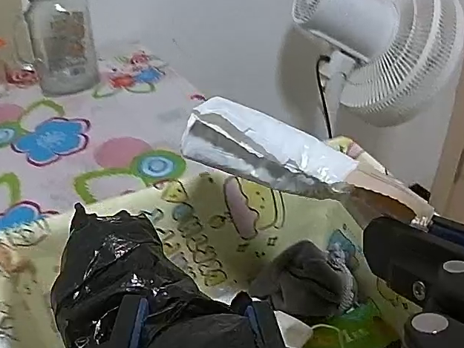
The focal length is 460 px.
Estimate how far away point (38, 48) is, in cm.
49.5
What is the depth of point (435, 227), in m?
0.122
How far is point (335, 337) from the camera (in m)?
0.211
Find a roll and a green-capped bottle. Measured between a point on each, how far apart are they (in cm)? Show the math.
Roll: at (261, 148), depth ~ 14.0 cm
Green-capped bottle: at (58, 21), depth ~ 47.9 cm
Offset in the image plane ~ 25.0 cm
Depth offset = 47.9 - 14.0 = 33.9 cm
Straight-line distance = sqrt(offset in the image plane**2 + depth offset**2) = sqrt(25.0**2 + 33.9**2) = 42.1 cm
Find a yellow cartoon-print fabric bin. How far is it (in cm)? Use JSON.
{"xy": [187, 208], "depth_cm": 22.0}
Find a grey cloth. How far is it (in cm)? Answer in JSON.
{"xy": [305, 275], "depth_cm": 21.6}
